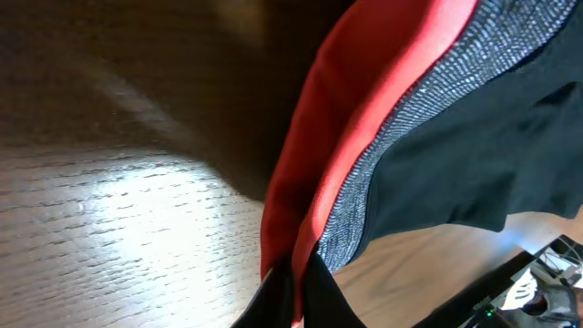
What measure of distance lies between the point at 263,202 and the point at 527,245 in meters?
0.628

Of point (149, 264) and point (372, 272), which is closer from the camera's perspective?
point (149, 264)

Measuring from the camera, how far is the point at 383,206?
16.9 cm

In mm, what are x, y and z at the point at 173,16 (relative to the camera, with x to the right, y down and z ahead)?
(-30, -37, 73)

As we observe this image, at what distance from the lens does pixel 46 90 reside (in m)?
0.067

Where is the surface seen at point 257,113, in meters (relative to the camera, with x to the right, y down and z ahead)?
(-0.012, -0.017, 0.100)

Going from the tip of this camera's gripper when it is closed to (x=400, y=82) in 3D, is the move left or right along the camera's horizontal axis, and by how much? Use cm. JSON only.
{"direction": "right", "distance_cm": 3.1}

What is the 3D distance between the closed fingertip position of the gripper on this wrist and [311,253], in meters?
0.014

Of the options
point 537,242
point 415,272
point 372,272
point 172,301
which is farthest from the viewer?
point 537,242

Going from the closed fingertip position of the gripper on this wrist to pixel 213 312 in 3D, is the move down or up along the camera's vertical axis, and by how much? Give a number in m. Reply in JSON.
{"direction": "down", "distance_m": 0.038}

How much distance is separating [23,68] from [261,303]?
72 millimetres

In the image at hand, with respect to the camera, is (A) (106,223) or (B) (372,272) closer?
(A) (106,223)

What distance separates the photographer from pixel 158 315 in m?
0.125

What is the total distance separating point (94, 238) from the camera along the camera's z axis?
3.61 inches

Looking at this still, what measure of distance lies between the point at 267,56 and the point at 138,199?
0.198 ft

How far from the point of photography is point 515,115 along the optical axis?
20.0 cm

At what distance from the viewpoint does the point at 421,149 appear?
6.28 inches

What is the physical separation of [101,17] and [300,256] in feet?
0.251

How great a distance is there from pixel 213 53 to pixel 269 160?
1.75 inches

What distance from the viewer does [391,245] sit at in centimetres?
21.1

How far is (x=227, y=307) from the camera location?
0.147m

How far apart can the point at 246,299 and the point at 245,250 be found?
1.46 inches

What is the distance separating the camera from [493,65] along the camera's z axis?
0.108m

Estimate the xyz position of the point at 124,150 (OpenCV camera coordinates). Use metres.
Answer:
(-0.048, -0.004, 0.083)

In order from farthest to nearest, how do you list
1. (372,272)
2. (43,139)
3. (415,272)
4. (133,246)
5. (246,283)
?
(415,272) > (372,272) > (246,283) > (133,246) > (43,139)

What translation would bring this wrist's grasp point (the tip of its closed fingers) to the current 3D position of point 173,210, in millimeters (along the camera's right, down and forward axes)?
(-41, -18, 7)

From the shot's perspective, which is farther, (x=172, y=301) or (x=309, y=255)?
(x=172, y=301)
